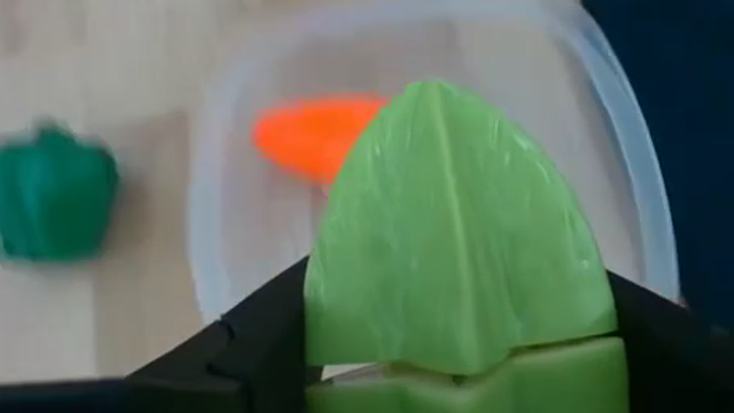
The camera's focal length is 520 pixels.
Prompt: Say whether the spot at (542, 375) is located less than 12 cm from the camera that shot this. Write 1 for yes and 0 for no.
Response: 1

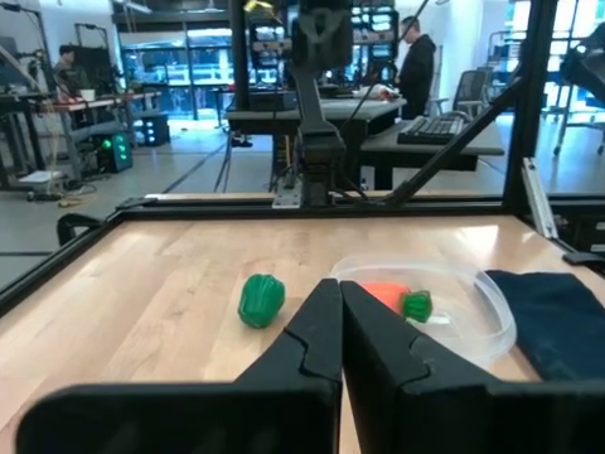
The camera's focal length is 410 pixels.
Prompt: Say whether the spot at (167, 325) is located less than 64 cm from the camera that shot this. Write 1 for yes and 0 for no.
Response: 1

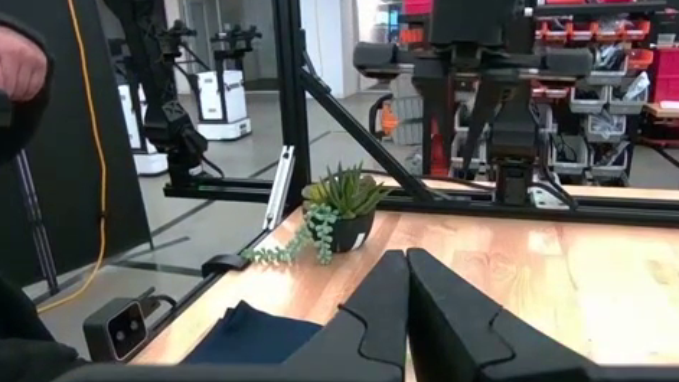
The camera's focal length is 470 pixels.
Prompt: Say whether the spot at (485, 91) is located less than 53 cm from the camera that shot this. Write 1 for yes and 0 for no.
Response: 1

